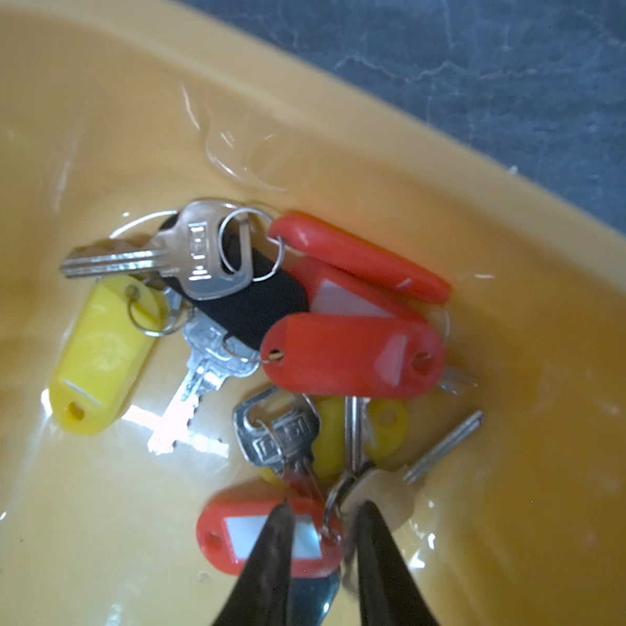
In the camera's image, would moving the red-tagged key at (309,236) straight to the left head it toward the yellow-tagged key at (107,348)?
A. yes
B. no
A. yes
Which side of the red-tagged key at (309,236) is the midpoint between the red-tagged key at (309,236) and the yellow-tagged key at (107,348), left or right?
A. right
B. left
B. left
